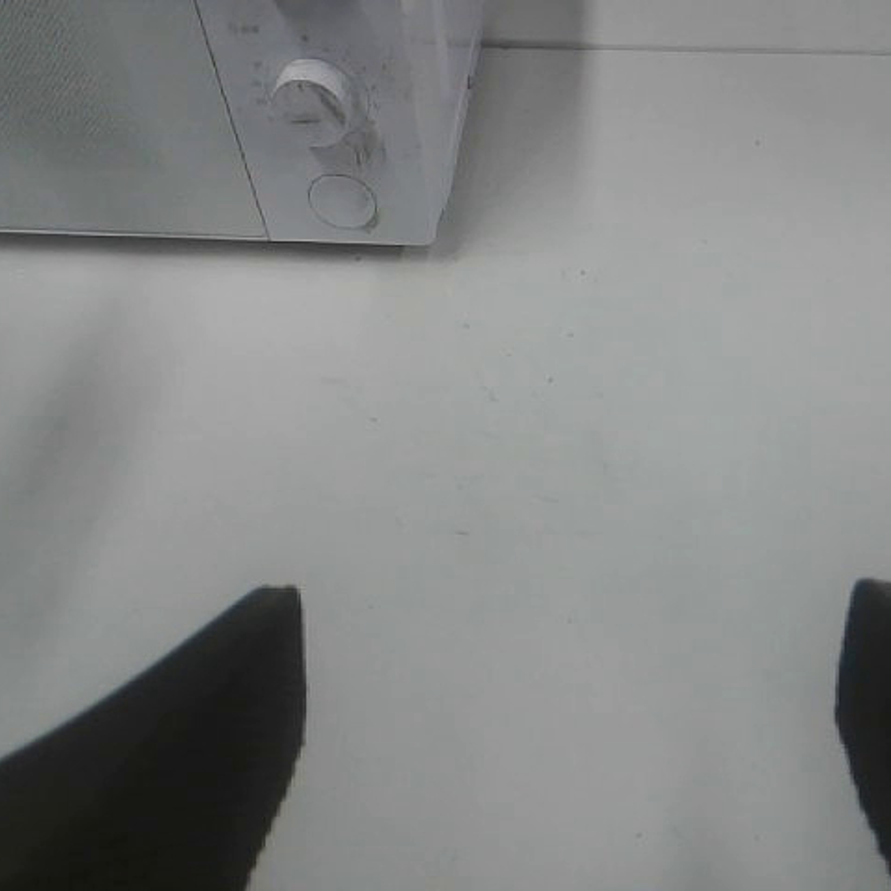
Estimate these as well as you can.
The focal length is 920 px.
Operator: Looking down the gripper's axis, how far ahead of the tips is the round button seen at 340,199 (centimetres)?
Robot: 40.4 centimetres
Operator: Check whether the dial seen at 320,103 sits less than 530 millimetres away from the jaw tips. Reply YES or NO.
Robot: YES
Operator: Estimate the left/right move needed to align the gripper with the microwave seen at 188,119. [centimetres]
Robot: 18.3 centimetres to the left
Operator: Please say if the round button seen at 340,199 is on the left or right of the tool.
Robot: left
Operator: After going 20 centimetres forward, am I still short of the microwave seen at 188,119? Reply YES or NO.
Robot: YES
